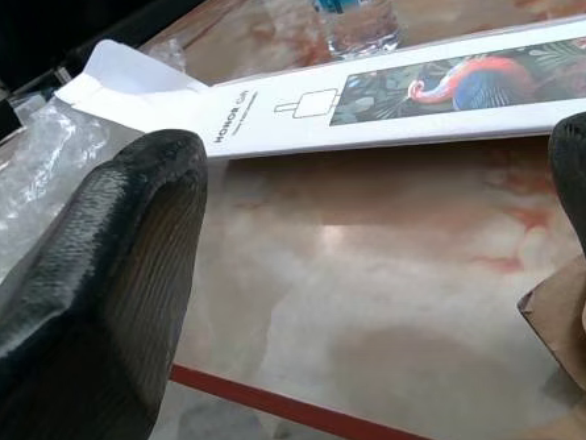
depth margin the long white box @ (466, 88) over the spot at pixel (448, 362)	57 millimeters.
the spot at pixel (573, 262) distance from lens	133 millimeters.
depth difference (the spot at pixel (136, 116) farther than the spot at pixel (393, 268))	101 millimeters.
